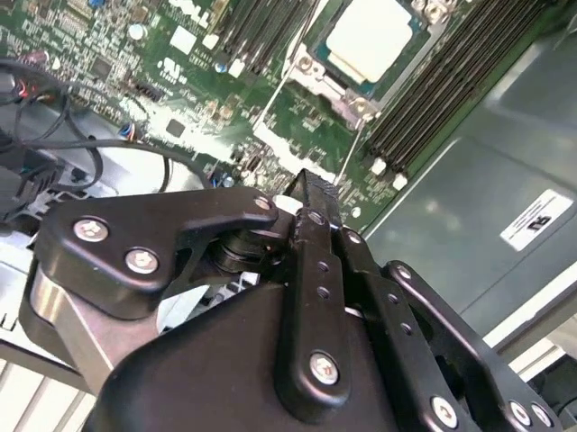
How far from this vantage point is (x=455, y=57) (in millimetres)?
234

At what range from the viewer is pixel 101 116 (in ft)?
0.81

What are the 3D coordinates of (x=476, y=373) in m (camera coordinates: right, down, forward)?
(0.050, 0.043, 0.094)

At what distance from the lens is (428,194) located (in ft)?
0.81

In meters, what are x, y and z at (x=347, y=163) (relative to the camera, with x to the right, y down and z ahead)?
(0.045, -0.037, 0.266)

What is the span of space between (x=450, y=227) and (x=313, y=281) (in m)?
0.15

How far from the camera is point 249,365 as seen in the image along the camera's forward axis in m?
0.07

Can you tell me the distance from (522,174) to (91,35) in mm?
267

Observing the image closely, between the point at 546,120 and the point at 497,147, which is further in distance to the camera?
the point at 497,147

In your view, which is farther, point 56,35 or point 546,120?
point 56,35

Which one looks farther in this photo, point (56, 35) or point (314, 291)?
point (56, 35)

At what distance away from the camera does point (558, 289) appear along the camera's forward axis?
0.13 m

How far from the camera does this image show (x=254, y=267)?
11.5cm

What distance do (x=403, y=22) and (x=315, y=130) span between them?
3.41 inches

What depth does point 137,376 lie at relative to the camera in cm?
5.4

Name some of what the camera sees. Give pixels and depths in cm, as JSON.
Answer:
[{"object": "cpu", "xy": [370, 37], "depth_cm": 22.1}]

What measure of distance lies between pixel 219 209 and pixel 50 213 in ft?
0.14

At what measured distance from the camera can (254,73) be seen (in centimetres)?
22.1
